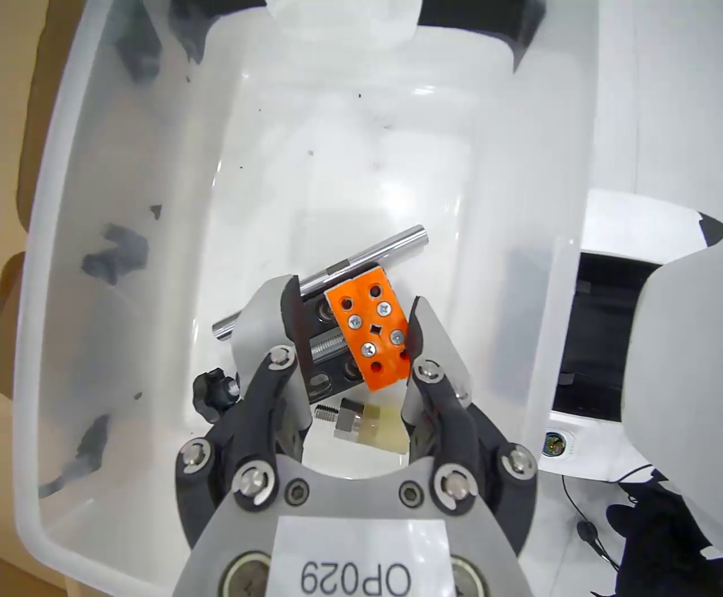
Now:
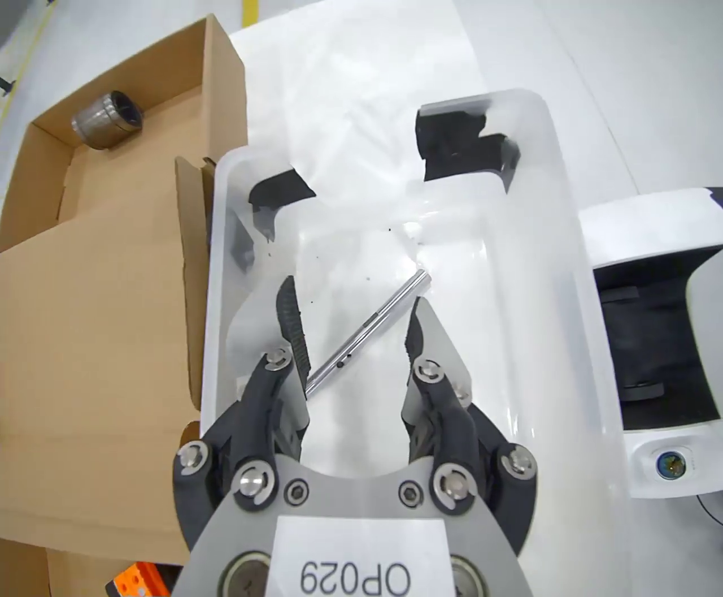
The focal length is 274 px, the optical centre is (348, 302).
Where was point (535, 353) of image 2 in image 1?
[473, 291]
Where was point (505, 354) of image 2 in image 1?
[441, 284]
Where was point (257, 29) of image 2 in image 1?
out of view
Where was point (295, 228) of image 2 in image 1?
[236, 59]
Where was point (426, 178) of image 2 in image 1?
[419, 22]
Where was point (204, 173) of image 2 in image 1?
out of view
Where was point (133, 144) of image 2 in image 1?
out of view
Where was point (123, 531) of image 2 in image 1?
out of view
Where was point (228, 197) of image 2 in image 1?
out of view
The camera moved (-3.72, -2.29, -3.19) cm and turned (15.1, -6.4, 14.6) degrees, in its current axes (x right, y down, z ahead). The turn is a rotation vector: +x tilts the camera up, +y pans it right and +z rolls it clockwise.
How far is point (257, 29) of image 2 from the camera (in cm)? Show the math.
Match in image 1: out of view, so can't triangulate
Depth by eye ≈ 34.3 cm
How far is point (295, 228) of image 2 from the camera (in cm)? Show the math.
Match in image 1: (236, 59)
Lens distortion: too large to triangulate
Depth by eye ≈ 26.1 cm
